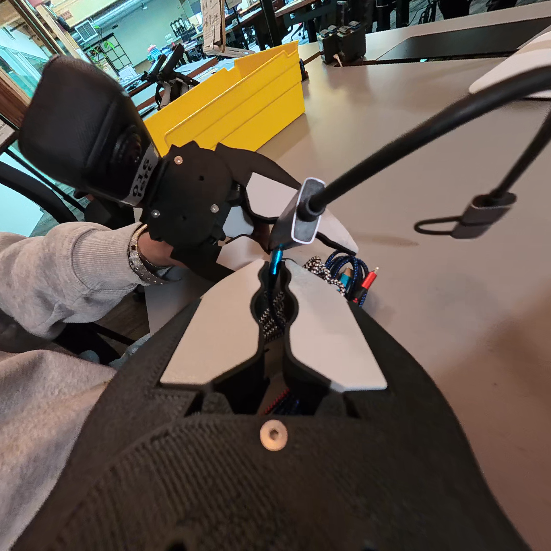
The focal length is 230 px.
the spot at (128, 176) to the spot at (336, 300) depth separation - 0.9 inches.
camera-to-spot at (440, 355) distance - 5.7 inches.
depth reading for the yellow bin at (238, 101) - 14.4 inches.
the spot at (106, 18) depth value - 172.1 inches.
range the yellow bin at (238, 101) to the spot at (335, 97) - 8.1 inches.
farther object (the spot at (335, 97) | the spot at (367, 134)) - The spot at (335, 97).
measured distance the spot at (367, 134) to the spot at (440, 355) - 12.3 inches.
